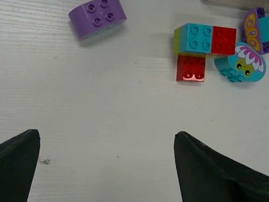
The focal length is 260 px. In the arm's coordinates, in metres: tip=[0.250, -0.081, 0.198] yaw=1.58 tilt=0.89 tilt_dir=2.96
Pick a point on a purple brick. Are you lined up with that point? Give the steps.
Purple brick: pixel (97, 14)
Spot straight below the gripper: (76, 117)
Offset right in the image ≈ 0.019 m
Offset up in the image ≈ 0.116 m
Image right, in the arm's axes = (cos(yaw), sin(yaw)) = (cos(1.58), sin(1.58)) = (-0.009, 1.000)
Image up, in the arm's axes = (-sin(yaw), cos(yaw)) = (-1.000, -0.009)
Move = offset right × image right + offset up × image up = 0.019 × (-0.009, 1.000) + 0.116 × (-1.000, -0.009) = (-0.116, 0.018) m
New position = tip + move = (0.250, -0.081) + (-0.116, 0.018) = (0.134, -0.063) m
Distance to move = √((-0.116)² + 0.018²) = 0.117 m
Lined up (within 0.02 m)? 0.117 ≥ 0.02, so no
